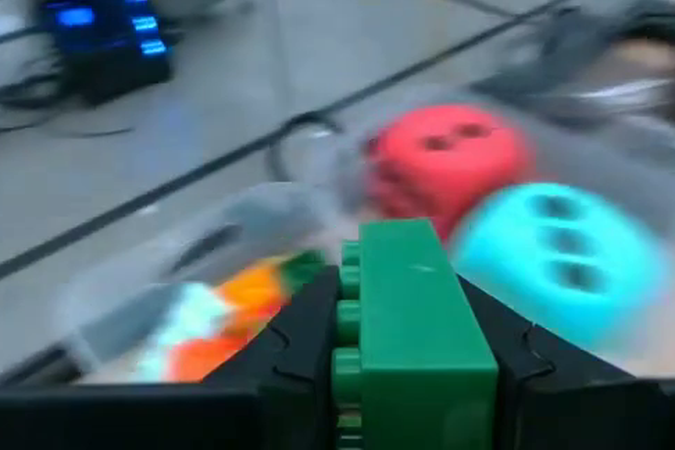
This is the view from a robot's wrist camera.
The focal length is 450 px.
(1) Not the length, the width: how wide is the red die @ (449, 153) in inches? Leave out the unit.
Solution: 3.8
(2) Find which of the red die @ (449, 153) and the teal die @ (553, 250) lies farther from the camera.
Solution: red die
